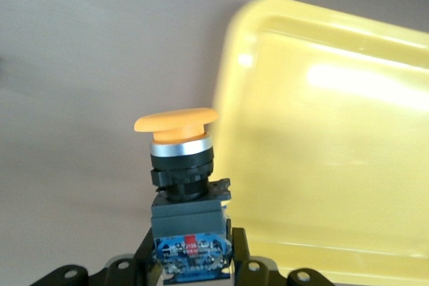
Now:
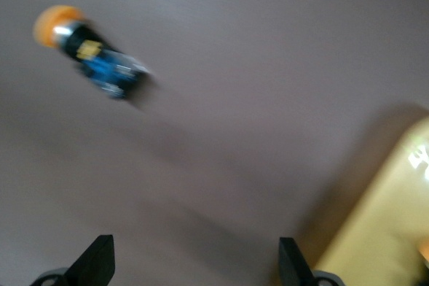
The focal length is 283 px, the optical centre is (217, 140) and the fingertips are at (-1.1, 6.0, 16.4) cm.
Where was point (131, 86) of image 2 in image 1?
out of view
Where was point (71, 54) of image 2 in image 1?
out of view
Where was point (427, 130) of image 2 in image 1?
[243, 19]
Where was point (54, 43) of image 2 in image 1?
out of view
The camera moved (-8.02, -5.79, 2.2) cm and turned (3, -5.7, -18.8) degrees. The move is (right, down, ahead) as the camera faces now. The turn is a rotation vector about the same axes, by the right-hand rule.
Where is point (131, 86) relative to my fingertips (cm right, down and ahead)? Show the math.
Match in image 1: out of view, so can't triangulate
Depth ≈ 23.4 cm
Right of the camera = (x - centre x) * depth / focal length = (131 - 217) * 23.4 / 283 = -7.1 cm
Down from the camera = (y - centre y) * depth / focal length = (86 - 140) * 23.4 / 283 = -4.5 cm
Offset = (right, down, depth) - fingertips = (-7.1, -4.5, 23.4) - (-1.1, 6.0, 16.4) = (-6.0, -10.5, 7.0) cm
Between the fingers? no
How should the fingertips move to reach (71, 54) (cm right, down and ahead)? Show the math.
Match in image 1: out of view, so can't triangulate
Depth ≈ 21.7 cm
Right of the camera = (x - centre x) * depth / focal length = (71 - 217) * 21.7 / 283 = -11.2 cm
Down from the camera = (y - centre y) * depth / focal length = (54 - 140) * 21.7 / 283 = -6.6 cm
Offset = (right, down, depth) - fingertips = (-11.2, -6.6, 21.7) - (-1.1, 6.0, 16.4) = (-10.1, -12.6, 5.3) cm
Between the fingers? no
